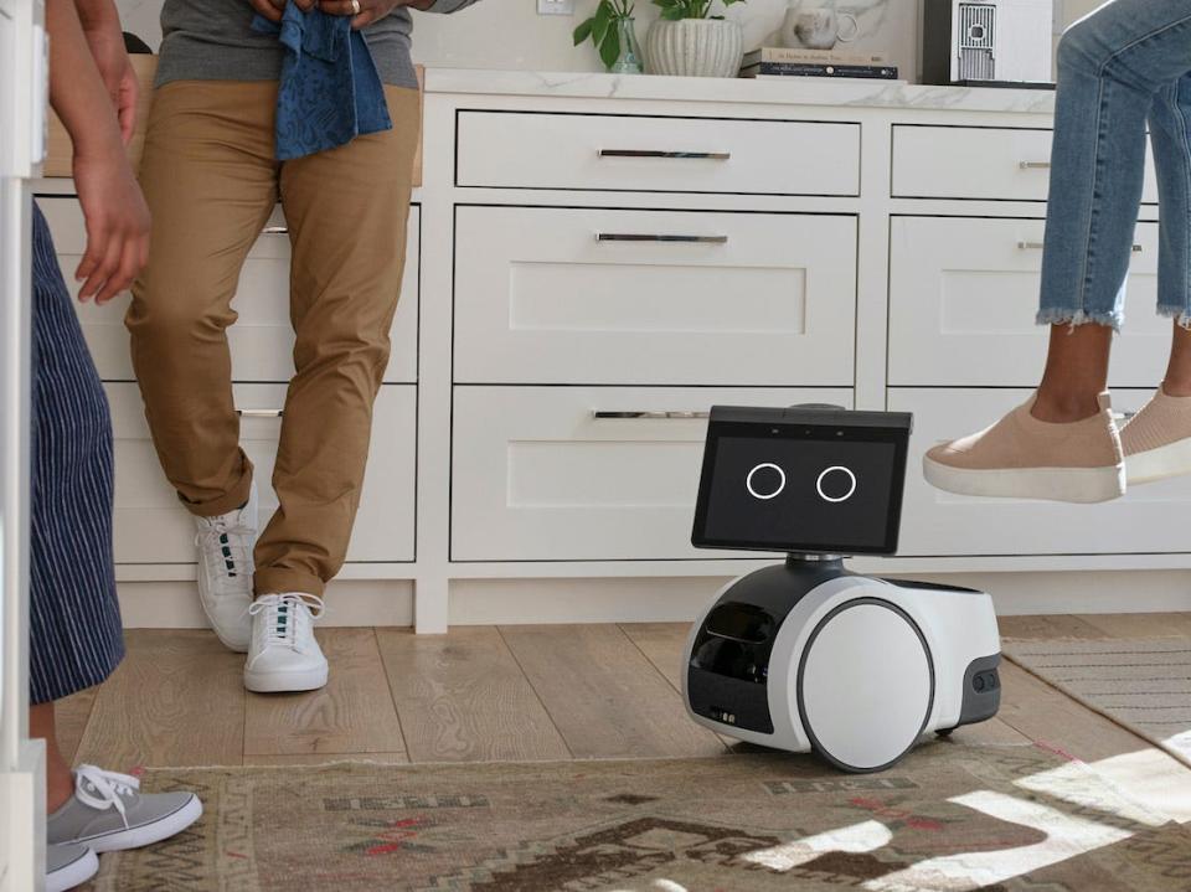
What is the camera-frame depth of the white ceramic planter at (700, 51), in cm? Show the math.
Edge pixels: (645, 47), (743, 47)
True span across the view: about 19.3 cm
Span in pixels = 743 - 645 = 98 px
Focal length: about 1520 px
Depth = focal length * true span / span in pixels = 1520 * 19.3 / 98 = 299.3 cm
